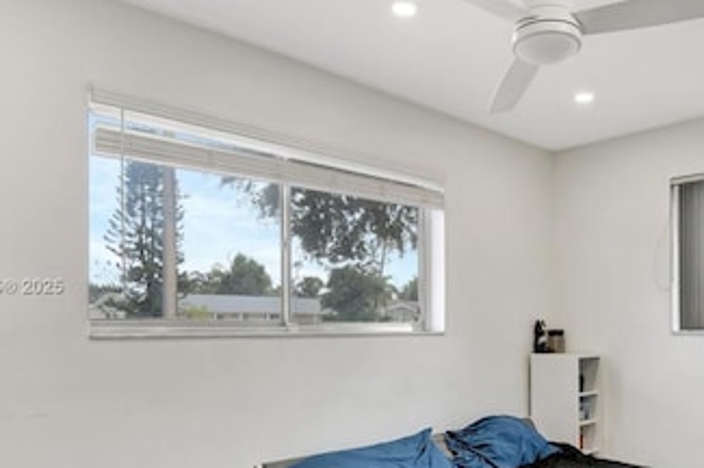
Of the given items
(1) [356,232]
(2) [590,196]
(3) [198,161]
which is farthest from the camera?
(2) [590,196]

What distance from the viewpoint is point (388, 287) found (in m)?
3.98

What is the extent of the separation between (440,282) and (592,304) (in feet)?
4.19

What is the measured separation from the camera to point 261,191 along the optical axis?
351cm

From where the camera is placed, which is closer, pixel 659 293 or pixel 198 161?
pixel 198 161

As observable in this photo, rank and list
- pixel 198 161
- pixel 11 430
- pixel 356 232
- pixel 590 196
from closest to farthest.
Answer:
pixel 11 430 → pixel 198 161 → pixel 356 232 → pixel 590 196

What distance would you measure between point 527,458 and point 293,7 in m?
2.78

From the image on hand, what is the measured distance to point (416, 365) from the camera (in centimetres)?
390

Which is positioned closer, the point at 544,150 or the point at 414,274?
the point at 414,274

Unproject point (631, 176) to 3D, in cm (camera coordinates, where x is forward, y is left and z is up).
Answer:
(431, -201, 42)

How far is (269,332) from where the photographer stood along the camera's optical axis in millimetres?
3336

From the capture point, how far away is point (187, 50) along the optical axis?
10.7 ft

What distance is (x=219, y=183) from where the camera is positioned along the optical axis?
11.1 feet

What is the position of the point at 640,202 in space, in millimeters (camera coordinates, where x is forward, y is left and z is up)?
(4225, -2046, 230)

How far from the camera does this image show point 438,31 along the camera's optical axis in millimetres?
3034

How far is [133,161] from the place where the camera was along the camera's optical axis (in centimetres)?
312

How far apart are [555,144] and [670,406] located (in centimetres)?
210

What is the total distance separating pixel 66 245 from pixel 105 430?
2.54 feet

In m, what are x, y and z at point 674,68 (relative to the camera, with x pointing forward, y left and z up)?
(3.20, -1.72, 0.89)

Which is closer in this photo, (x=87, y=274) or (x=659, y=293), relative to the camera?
(x=87, y=274)

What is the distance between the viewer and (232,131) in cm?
334

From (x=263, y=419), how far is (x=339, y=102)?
177cm

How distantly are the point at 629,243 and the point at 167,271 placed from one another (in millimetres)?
3021
